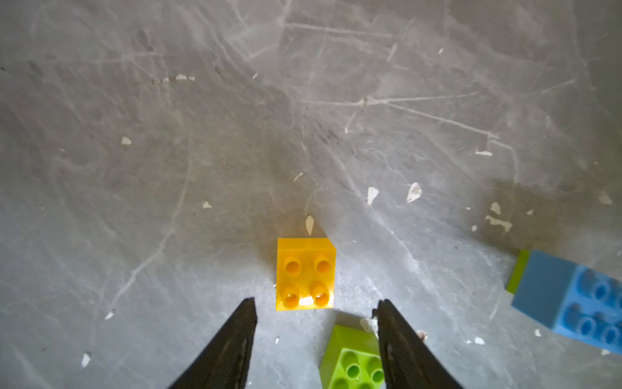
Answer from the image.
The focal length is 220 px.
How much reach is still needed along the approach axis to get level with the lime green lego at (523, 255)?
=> 6.0 centimeters
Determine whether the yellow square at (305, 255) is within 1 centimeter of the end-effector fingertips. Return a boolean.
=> false
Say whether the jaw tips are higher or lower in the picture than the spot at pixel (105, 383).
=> higher
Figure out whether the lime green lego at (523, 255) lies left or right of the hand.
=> right
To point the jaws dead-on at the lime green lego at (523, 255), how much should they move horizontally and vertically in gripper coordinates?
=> 15.6 centimeters to the right, 2.6 centimeters down
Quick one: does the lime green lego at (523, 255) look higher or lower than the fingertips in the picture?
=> higher
